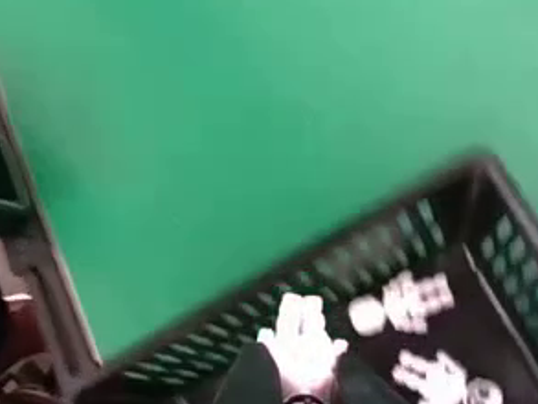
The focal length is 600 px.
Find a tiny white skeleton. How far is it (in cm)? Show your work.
Position in the image: (412, 300)
Edge pixels: (349, 305), (453, 301)
Apparent size = sqrt((453 - 349)**2 + (305 - 301)**2) = 104 px
Actual size ~ 3.5 cm
Distance = focal length * actual size / apparent size = 600 * 3.5 / 104 = 20.2 cm
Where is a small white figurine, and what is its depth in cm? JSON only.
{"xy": [305, 351], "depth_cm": 10.3}
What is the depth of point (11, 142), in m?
0.286
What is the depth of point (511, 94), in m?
0.202
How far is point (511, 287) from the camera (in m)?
0.181
